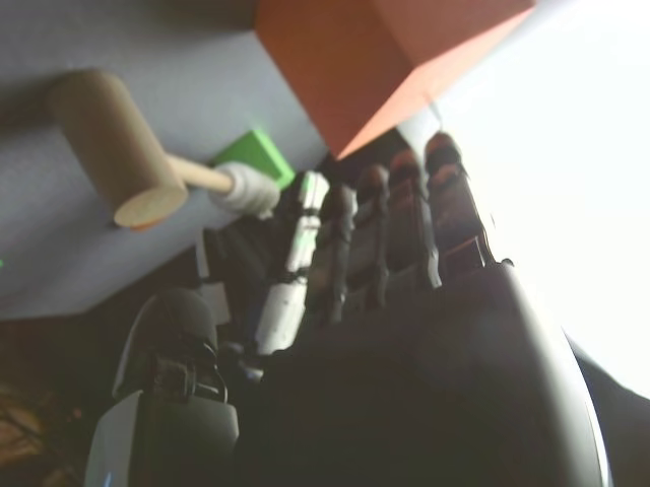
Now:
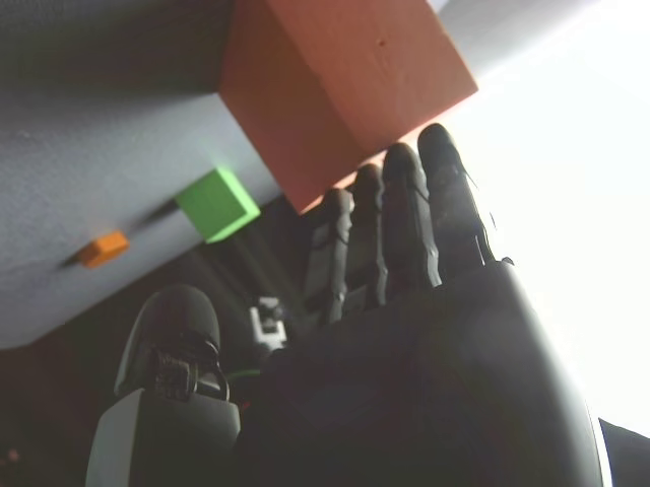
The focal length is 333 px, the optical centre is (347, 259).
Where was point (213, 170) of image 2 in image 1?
[250, 132]
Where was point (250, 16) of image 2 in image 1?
out of view
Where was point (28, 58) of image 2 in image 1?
out of view
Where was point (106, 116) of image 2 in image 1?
[147, 49]
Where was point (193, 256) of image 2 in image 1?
[230, 230]
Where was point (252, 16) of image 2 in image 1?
out of view
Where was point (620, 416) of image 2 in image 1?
out of view
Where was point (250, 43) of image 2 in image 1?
out of view
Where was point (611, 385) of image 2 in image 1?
out of view
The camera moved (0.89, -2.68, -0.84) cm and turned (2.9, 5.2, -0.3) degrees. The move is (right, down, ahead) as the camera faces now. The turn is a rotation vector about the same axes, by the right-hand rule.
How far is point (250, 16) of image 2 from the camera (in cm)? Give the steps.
Same point in image 1: out of view, so can't triangulate
Depth ~ 16.5 cm
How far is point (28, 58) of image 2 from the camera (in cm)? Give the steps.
Same point in image 1: out of view, so can't triangulate
Depth ~ 12.1 cm
